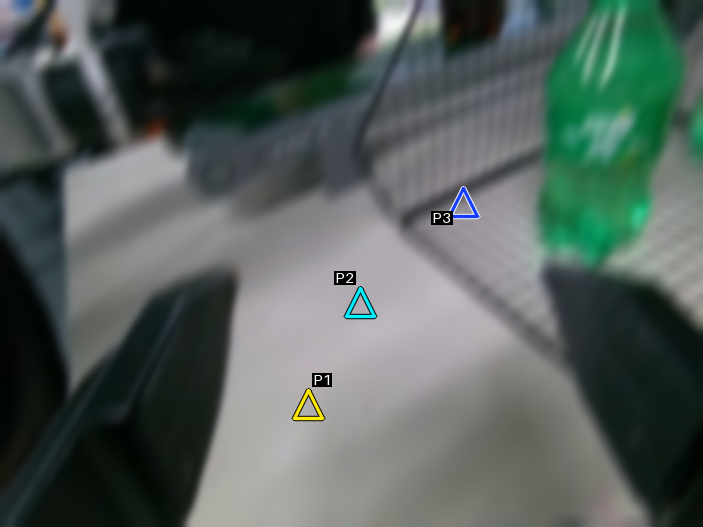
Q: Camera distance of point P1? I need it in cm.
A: 22.4 centimetres
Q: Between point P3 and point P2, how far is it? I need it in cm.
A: 12.1 centimetres
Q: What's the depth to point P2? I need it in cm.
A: 27.1 centimetres
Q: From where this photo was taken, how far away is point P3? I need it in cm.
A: 33.3 centimetres
